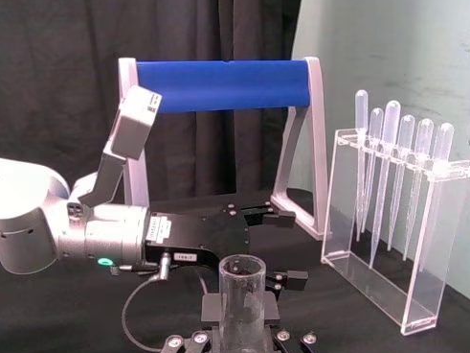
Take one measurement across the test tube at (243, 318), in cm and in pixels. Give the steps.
Physical size ≈ 1.6 cm
Endpoints: (222, 318), (263, 318)
Size in pixels = 263 − 222 = 41 px
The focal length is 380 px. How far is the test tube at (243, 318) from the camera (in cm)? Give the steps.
Distance from the camera = focal length × physical size / size in pixels = 380 × 1.6 / 41 = 14.8 cm
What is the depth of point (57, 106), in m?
1.090
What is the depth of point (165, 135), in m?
1.107
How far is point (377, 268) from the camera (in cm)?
51.4
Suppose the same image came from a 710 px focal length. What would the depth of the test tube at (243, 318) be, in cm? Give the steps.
Distance from the camera = focal length × physical size / size in pixels = 710 × 1.6 / 41 = 27.7 cm
